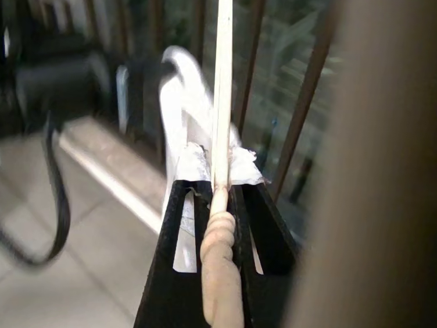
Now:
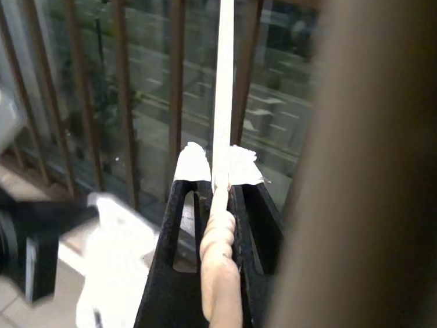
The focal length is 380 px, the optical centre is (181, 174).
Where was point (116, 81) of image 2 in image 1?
[190, 21]
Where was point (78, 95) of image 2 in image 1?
[148, 34]
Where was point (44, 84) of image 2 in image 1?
[115, 21]
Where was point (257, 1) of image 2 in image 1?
out of view
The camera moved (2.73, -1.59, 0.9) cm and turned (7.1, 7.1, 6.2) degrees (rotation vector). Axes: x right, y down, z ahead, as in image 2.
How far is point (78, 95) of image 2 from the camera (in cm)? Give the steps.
Same point in image 1: (148, 34)
Lens distortion: small
Corrected for the turn = (148, 34) rotated by (-7.1, -7.1, -6.2) degrees = (90, 90)
Disparity in x = 90 - 78 = 12 px
Pixels from centre = 90 - 181 = -91 px
Depth = (focal length * move right - pixels from centre * move ahead) / disparity = (380 * 2.73 - (-91) * 0.9) / 12 = (1037.4 - (-81.9)) / 12 = 1119.3 / 12 = 93.3 cm
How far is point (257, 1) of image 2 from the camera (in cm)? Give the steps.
Same point in image 1: out of view, so can't triangulate
Depth by eye ≈ 51.0 cm
